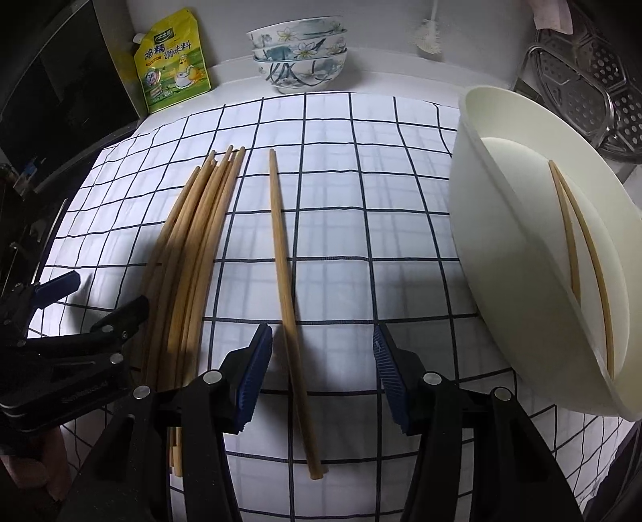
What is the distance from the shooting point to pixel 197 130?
217 millimetres

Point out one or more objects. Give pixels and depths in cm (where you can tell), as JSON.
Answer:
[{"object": "perforated steel rack", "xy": [593, 96]}, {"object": "checked cloth", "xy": [360, 180], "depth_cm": 18.0}, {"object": "white tub", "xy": [521, 260], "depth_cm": 7.4}, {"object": "yellow seasoning pouch", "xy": [173, 60]}]

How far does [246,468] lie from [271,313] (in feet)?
0.307

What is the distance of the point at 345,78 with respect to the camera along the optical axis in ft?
0.923

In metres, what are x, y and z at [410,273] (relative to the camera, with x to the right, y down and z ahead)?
(0.055, 0.000, 0.147)

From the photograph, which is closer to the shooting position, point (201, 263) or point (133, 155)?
point (201, 263)

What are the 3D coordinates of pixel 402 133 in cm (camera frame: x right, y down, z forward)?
(8.0, -14.0, 20.8)

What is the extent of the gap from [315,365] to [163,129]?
1.035ft

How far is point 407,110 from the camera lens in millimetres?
207

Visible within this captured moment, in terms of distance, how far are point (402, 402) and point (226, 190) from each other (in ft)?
0.603

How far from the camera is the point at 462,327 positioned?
13.1cm

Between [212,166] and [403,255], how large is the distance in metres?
0.182

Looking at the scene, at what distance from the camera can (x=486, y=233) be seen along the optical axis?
9.7cm

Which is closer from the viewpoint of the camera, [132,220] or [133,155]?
[132,220]

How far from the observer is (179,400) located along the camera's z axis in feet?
0.220

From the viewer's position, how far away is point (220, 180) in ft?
0.600

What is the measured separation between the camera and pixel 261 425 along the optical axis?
11.1 centimetres
